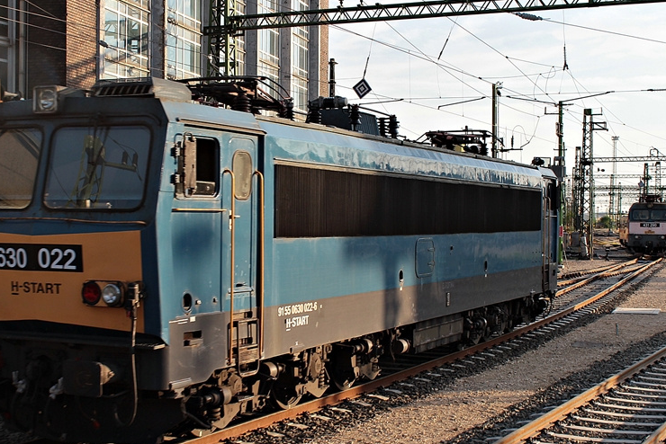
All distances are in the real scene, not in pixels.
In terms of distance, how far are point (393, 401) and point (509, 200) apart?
624 centimetres

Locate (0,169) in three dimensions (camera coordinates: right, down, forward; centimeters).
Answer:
(-302, -48, 766)

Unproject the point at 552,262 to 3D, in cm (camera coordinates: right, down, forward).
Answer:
(475, 89, 1894)

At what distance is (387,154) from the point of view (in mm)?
11132

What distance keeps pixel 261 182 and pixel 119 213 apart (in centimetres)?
168

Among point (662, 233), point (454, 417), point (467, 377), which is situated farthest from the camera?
point (662, 233)

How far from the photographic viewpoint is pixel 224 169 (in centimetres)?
775

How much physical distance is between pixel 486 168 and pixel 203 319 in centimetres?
851

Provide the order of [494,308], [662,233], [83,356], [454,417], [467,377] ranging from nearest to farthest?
[83,356]
[454,417]
[467,377]
[494,308]
[662,233]

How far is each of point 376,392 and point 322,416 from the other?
1782 mm

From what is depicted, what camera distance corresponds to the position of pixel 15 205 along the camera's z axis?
7450mm

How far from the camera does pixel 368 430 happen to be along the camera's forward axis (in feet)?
30.3

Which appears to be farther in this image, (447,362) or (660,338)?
(660,338)

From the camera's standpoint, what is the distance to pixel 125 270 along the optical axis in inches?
276

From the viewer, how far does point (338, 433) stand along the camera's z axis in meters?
9.03

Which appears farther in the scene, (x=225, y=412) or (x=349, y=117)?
(x=349, y=117)

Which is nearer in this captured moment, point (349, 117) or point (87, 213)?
point (87, 213)

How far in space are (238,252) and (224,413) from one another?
1.57 m

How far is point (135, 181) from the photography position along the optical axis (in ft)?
23.4

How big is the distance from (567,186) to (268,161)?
2928 inches

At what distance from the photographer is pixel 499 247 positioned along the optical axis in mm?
15395

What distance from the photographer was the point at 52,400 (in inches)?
295

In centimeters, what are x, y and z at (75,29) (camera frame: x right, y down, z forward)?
(-752, -564, 2473)
